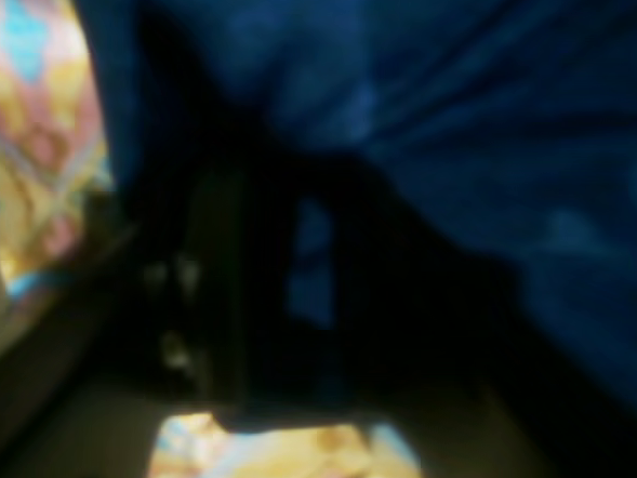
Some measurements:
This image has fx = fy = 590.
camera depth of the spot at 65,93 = 147 mm.
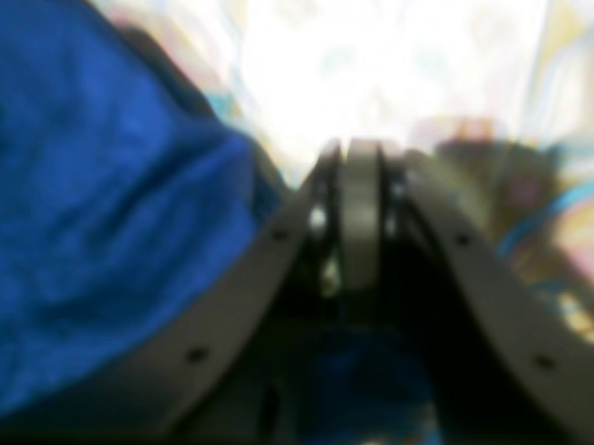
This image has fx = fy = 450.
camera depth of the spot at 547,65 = 123 mm.
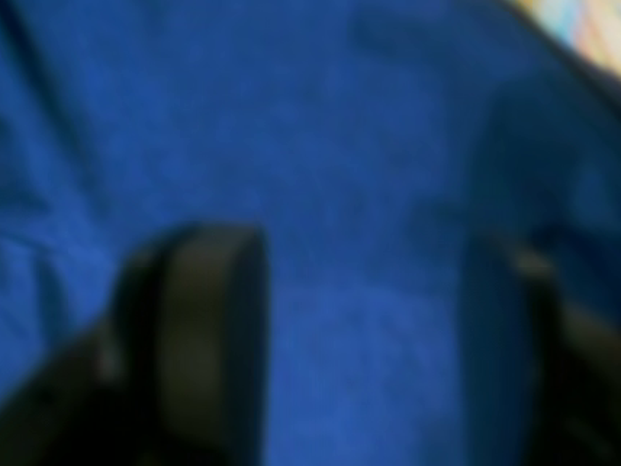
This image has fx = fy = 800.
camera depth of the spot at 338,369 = 213 mm.
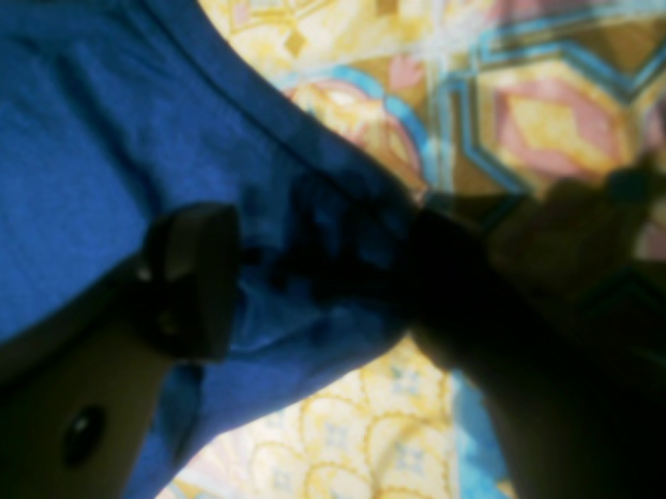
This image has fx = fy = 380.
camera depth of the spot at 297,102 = 114 mm.
